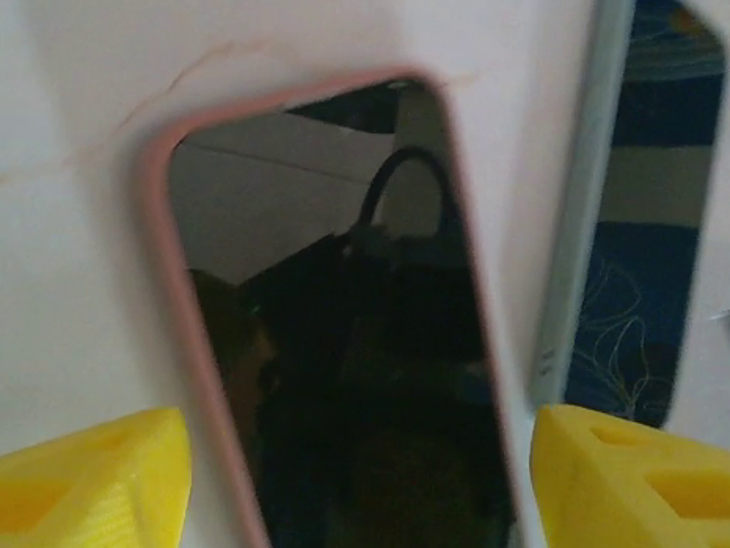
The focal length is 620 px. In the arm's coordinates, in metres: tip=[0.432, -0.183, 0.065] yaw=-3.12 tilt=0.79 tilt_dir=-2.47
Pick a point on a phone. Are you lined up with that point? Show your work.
Phone: at (642, 153)
Where the gripper would land if it went straight down: (238, 382)
Error right in the picture ≈ 0.139 m
Error up in the picture ≈ 0.050 m
Picture right, in the arm's axes = (cos(yaw), sin(yaw)) = (cos(-3.12), sin(-3.12)) = (-1.000, -0.022)
Picture up, in the arm's axes = (-sin(yaw), cos(yaw)) = (0.022, -1.000)
Move = error right × picture right + error up × picture up = 0.139 × (-1.000, -0.022) + 0.050 × (0.022, -1.000) = (-0.138, -0.053) m
Target = tip + move = (0.432, -0.183) + (-0.138, -0.053) = (0.294, -0.236) m
Distance to move = √((-0.138)² + (-0.053)²) = 0.148 m
Lined up (within 0.02 m)? 0.148 ≥ 0.02, so no
